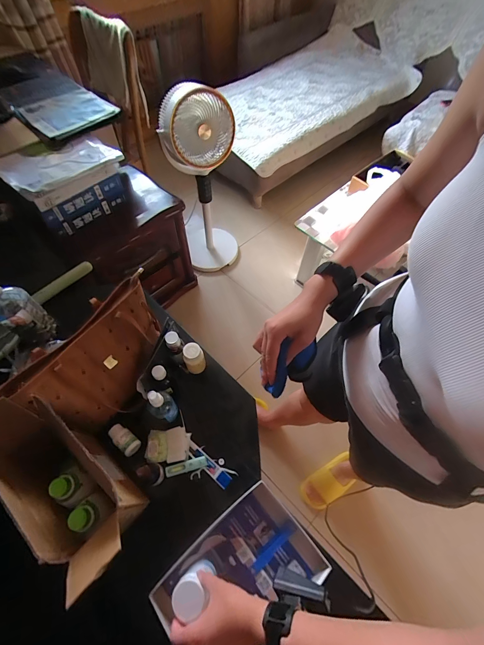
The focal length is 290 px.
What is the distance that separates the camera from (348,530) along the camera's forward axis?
1.133 m

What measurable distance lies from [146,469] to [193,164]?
1.113m

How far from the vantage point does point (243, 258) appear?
66.88 inches

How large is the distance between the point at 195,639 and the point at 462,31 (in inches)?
120.04

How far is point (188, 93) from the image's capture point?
40.17 inches

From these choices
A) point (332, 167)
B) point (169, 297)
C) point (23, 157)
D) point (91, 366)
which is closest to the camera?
point (91, 366)

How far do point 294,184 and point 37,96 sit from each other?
130.7 cm

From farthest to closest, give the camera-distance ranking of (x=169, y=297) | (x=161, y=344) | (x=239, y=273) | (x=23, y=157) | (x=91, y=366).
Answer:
1. (x=239, y=273)
2. (x=169, y=297)
3. (x=23, y=157)
4. (x=161, y=344)
5. (x=91, y=366)

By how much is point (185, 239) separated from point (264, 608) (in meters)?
1.235

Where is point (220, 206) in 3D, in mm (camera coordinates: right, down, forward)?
(-107, -583, 1468)

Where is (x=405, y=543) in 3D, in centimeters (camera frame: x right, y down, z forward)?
(61.2, 83.1, 110.0)

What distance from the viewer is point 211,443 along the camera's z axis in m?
0.697

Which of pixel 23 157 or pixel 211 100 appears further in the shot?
pixel 211 100

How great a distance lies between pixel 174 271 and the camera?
54.35 inches

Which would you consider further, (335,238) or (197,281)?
(197,281)

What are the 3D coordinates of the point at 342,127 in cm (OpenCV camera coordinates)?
(63.6, -123.0, 185.1)

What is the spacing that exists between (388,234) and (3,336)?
0.919 metres

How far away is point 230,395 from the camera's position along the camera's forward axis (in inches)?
30.75

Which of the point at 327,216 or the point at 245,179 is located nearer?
the point at 327,216

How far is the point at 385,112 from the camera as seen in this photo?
2022 mm

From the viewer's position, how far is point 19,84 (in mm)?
977

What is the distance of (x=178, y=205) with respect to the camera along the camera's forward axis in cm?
113.7

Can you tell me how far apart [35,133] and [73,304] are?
581 mm
